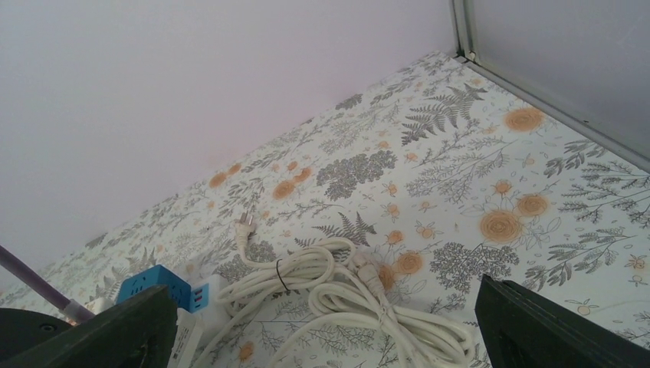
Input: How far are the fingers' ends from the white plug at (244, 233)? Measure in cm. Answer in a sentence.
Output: The gap between the jaw tips and the white plug at (244, 233) is about 41.5 cm.
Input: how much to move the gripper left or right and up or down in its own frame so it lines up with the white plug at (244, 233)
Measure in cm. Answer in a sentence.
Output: To line the gripper up with the white plug at (244, 233) in its own frame, it should move 13.4 cm left and 20.1 cm down.
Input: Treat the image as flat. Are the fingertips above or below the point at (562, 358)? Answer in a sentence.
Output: In the image, the fingertips are above the point at (562, 358).
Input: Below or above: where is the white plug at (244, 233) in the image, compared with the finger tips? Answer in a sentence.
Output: The white plug at (244, 233) appears above the finger tips in the image.
